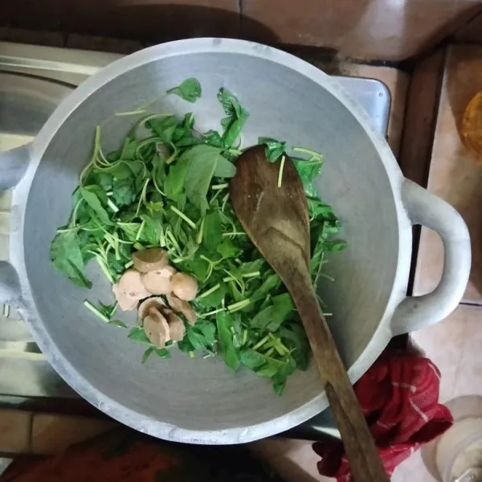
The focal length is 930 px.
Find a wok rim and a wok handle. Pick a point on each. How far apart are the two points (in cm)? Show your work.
Wok rim: pixel (126, 410), depth ~ 74.6 cm
Wok handle: pixel (452, 261), depth ~ 70.1 cm
Difference across the image ~ 27.9 cm
Depth difference = 74.6 - 70.1 = 4.5 cm
Distance = sqrt(difference across the image**2 + depth difference**2) = sqrt(27.9**2 + 4.5**2) = 28.3 cm
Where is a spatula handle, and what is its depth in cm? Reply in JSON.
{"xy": [341, 394], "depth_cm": 72.0}
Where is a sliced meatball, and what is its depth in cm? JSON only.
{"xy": [130, 290], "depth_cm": 80.4}
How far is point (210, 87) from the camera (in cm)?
79.8
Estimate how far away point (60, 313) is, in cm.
77.1
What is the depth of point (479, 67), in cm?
84.7
